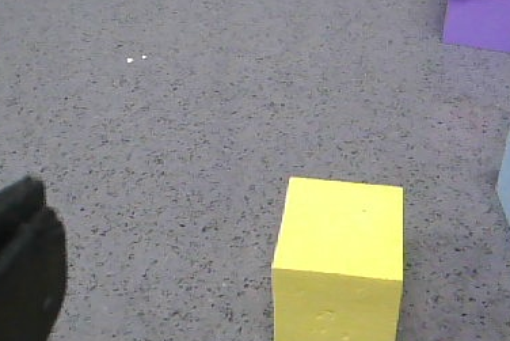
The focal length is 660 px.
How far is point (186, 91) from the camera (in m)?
0.52
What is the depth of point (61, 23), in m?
0.60
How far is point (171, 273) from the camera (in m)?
0.38
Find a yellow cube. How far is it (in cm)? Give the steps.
Pixel: (339, 252)
Edges: (273, 261), (401, 274)
Size in pixels = √((401 − 273)² + (274 − 261)²) = 129 px
True size ≈ 5.8 cm
Depth = focal length × true size ÷ size in pixels = 660 × 5.8 ÷ 129 = 29.7 cm
